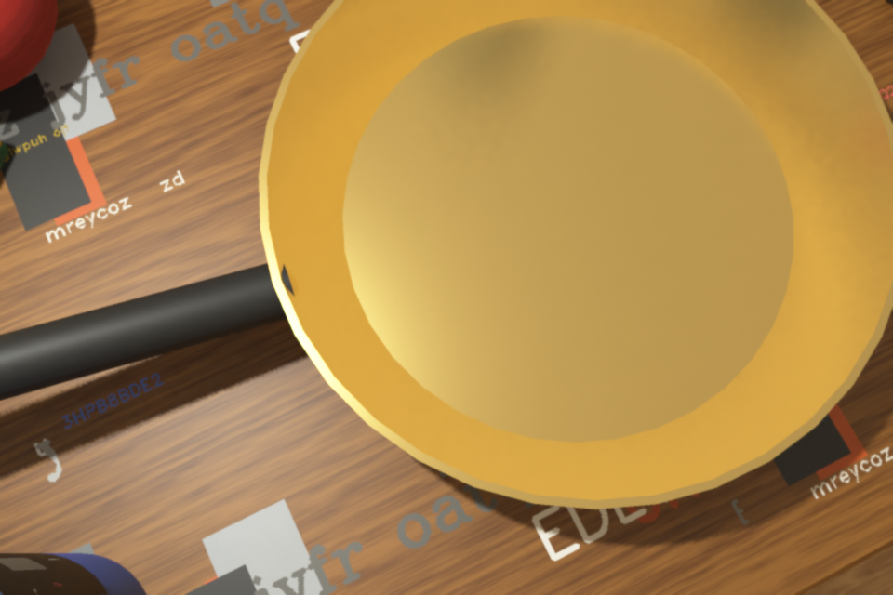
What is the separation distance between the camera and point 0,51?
14.26 inches

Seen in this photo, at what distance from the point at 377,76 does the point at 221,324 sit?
12.9 centimetres

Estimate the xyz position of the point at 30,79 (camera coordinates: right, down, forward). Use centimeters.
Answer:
(-18.0, -9.4, 40.7)

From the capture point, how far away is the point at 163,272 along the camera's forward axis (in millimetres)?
385

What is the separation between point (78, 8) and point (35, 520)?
220 millimetres

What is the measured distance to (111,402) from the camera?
0.371 meters

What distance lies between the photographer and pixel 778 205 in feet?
1.283

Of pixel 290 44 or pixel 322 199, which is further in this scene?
pixel 290 44

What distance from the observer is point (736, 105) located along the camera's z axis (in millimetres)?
403

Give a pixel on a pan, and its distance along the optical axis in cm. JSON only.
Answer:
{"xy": [555, 239], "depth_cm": 38.6}

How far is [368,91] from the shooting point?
1.292ft

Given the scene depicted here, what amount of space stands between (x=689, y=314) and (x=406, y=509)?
5.36 inches

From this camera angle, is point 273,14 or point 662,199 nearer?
point 662,199

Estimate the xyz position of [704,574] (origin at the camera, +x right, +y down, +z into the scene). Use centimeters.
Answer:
(9.7, 10.5, 35.6)

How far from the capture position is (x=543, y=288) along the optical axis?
38.1 cm

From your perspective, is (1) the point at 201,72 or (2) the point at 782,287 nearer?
(2) the point at 782,287

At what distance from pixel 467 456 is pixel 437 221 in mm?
103

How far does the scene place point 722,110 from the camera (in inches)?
15.84
